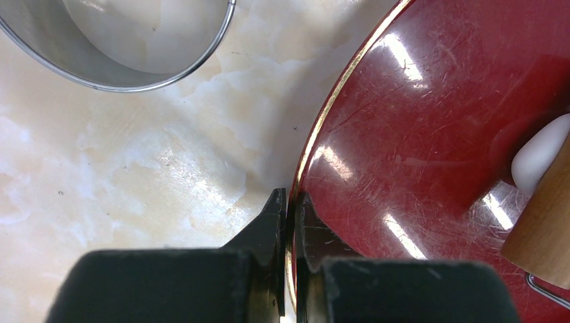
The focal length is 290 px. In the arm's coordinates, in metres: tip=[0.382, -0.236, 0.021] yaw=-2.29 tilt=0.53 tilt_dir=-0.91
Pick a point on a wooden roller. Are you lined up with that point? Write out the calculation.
Wooden roller: at (535, 249)
Where the gripper would land: (289, 198)
Gap right in the image: about 0.112 m
Gap up in the image: about -0.016 m
Image right, in the arm's axes = (cos(yaw), sin(yaw)) = (cos(-2.29), sin(-2.29)) = (-0.659, -0.752)
Image up, in the arm's axes = (-sin(yaw), cos(yaw)) = (0.752, -0.659)
Move = gap right * image right + gap up * image up = 0.112 * (-0.659, -0.752) + (-0.016) * (0.752, -0.659) = (-0.086, -0.074) m
New position = tip + move = (0.382, -0.236) + (-0.086, -0.074) = (0.296, -0.310) m
Distance to move = sqrt((-0.086)^2 + (-0.074)^2) = 0.113 m
Lined up (within 0.02 m)? 0.113 >= 0.02, so no
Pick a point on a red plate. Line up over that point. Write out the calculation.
Red plate: at (452, 87)
Where the gripper would land: (289, 198)
Gap right in the image: about 0.077 m
Gap up in the image: about 0.054 m
Image right, in the arm's axes = (cos(yaw), sin(yaw)) = (cos(-2.29), sin(-2.29)) = (-0.659, -0.752)
Image up, in the arm's axes = (-sin(yaw), cos(yaw)) = (0.752, -0.659)
Move = gap right * image right + gap up * image up = 0.077 * (-0.659, -0.752) + 0.054 * (0.752, -0.659) = (-0.010, -0.093) m
New position = tip + move = (0.382, -0.236) + (-0.010, -0.093) = (0.372, -0.329) m
Distance to move = sqrt((-0.010)^2 + (-0.093)^2) = 0.094 m
Lined up to begin with (within 0.02 m)? 0.094 >= 0.02, so no
